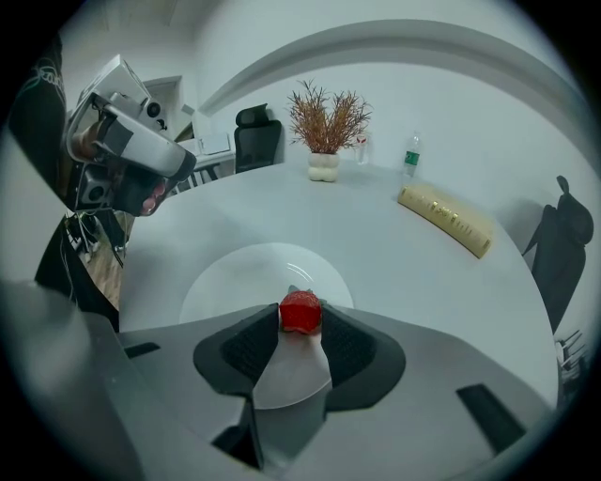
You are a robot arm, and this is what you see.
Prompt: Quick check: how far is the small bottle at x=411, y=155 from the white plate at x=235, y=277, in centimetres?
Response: The actual distance between the small bottle at x=411, y=155 and the white plate at x=235, y=277 is close to 80 cm.

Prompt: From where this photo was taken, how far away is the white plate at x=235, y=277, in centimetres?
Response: In this image, the depth of the white plate at x=235, y=277 is roughly 14 cm.

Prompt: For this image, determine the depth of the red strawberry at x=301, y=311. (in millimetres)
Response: Measured from the camera, the red strawberry at x=301, y=311 is 98 mm away.

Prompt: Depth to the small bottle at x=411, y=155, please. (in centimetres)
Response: The small bottle at x=411, y=155 has a depth from the camera of 49 cm.

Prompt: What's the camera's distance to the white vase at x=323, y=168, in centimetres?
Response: The white vase at x=323, y=168 has a depth from the camera of 38 cm.

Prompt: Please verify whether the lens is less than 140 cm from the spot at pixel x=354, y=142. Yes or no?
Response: Yes.

